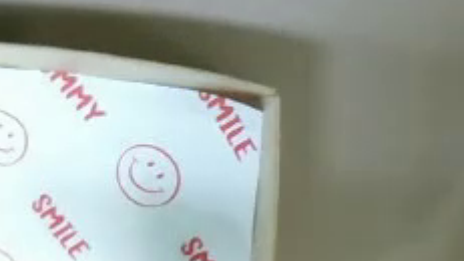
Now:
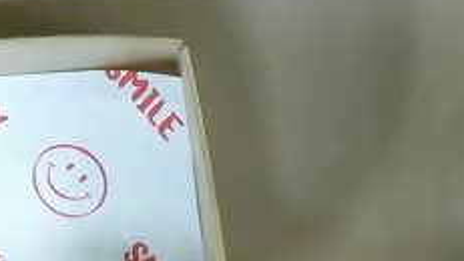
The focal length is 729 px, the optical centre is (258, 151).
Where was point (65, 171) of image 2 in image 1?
[145, 167]
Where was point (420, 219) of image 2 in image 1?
out of view
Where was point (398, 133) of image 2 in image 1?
[431, 188]
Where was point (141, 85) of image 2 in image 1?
[227, 110]
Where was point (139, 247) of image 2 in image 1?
[195, 242]
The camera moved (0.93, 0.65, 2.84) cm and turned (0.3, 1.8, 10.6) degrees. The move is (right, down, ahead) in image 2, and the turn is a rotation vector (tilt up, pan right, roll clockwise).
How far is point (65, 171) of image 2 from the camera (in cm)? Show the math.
Same point in image 1: (145, 167)
Lens distortion: too large to triangulate
Estimated depth: about 15.5 cm
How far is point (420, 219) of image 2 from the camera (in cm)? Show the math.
Same point in image 1: out of view, so can't triangulate
Estimated depth: about 15.8 cm
